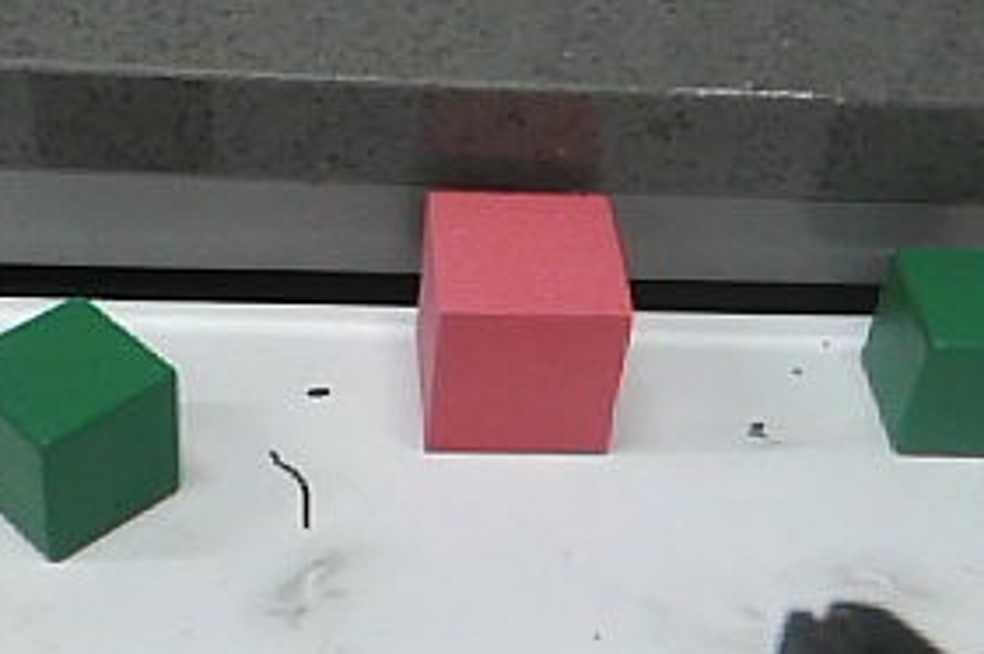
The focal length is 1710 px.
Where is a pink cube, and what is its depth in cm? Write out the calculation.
Pixel: (523, 285)
Endpoints: (525, 194), (525, 449)
Size in the image = 449 - 194 = 255 px
Physical size ≈ 8.1 cm
Depth = focal length · physical size / size in the image = 1710 · 8.1 / 255 = 54.3 cm
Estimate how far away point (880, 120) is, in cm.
55.1
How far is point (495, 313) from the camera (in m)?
0.51
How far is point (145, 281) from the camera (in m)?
0.60
